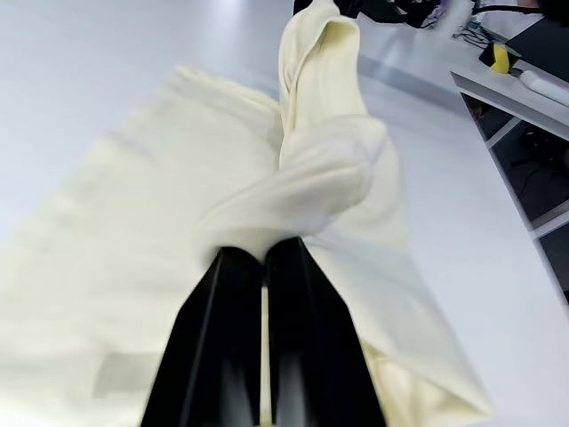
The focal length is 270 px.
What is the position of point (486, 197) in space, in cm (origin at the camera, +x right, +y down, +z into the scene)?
(23.8, -3.1, 31.5)

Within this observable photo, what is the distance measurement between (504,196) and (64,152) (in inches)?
17.77

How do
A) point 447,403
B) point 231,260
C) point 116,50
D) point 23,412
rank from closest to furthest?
point 231,260 → point 23,412 → point 447,403 → point 116,50

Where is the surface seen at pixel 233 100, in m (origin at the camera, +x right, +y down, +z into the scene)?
(-0.055, -0.137, 0.299)

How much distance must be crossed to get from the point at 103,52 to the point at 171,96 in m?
0.099

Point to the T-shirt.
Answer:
(320, 178)

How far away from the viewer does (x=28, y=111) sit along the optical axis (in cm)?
21.3

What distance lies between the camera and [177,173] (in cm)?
21.5

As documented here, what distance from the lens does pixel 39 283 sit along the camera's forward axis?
0.144 m

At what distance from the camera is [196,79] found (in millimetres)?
305

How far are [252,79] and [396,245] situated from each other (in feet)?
0.878

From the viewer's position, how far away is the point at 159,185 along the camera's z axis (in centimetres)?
20.4

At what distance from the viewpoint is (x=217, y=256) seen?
7.1 centimetres

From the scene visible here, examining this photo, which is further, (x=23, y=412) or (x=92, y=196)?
(x=92, y=196)

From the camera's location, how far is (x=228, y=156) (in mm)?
242

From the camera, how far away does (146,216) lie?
185 mm

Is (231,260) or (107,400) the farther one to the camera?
(107,400)

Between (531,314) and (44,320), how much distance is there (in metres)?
0.340
